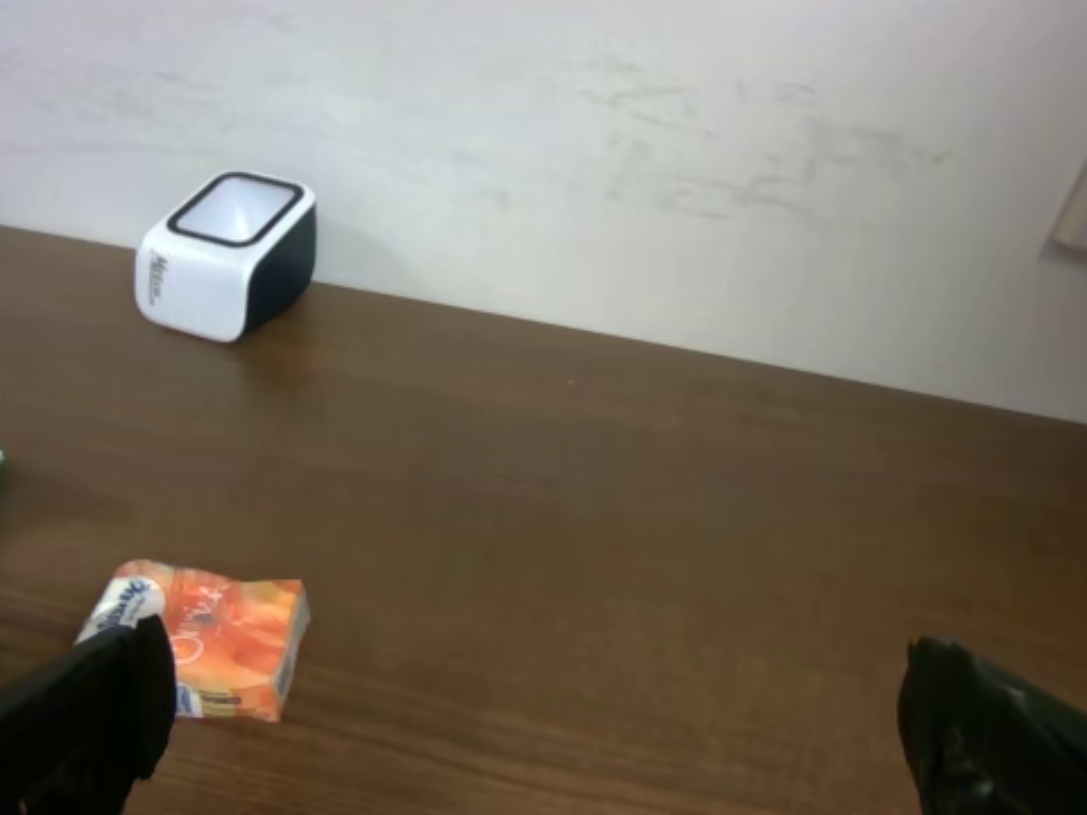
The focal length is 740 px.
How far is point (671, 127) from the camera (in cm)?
54.7
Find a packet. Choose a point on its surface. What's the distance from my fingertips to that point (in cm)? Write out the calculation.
Where the fingertips would meet: at (517, 674), depth ≈ 9.5 cm
Packet: at (236, 621), depth ≈ 27.6 cm
Forward = object depth - fingertip depth = 27.6 - 9.5 = 18.1 cm
Right of the fingertips ≈ -10.6 cm
Down from the fingertips ≈ 4.7 cm
Total distance = √(forward² + right² + down²) = √(18.1² + (-10.6)² + 4.7²) = 21.5 cm
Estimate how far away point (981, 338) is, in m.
0.59
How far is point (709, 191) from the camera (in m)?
0.56
